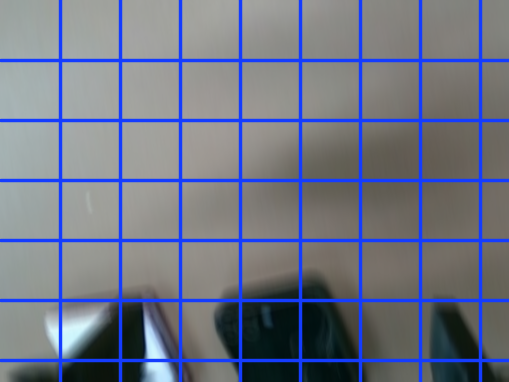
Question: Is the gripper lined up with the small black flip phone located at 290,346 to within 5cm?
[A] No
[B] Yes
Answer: A

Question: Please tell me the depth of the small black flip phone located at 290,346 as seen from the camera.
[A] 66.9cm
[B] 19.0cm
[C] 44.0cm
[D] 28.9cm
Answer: D

